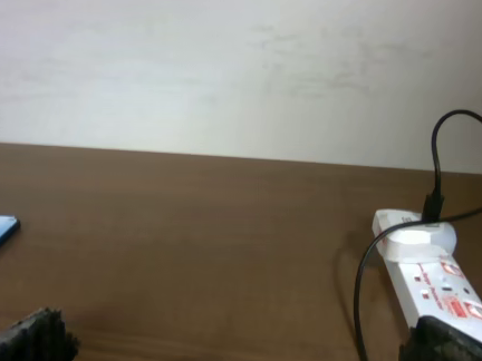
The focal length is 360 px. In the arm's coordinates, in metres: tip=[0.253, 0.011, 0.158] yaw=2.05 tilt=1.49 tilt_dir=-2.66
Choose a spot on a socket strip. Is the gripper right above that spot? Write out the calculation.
Socket strip: pixel (436, 293)
Spot straight below the gripper: below the image
Gap right in the image ~ 0.174 m
Gap up in the image ~ 0.171 m
Image right, in the arm's axes = (cos(yaw), sin(yaw)) = (cos(2.05), sin(2.05)) = (-0.461, 0.887)
Image up, in the arm's axes = (-sin(yaw), cos(yaw)) = (-0.887, -0.461)
Move = gap right * image right + gap up * image up = 0.174 * (-0.461, 0.887) + 0.171 * (-0.887, -0.461) = (-0.232, 0.076) m
New position = tip + move = (0.253, 0.011) + (-0.232, 0.076) = (0.021, 0.087) m
Distance to move = sqrt((-0.232)**2 + 0.076**2) = 0.244 m
Lined up (within 0.02 m)? 0.244 >= 0.02, so no
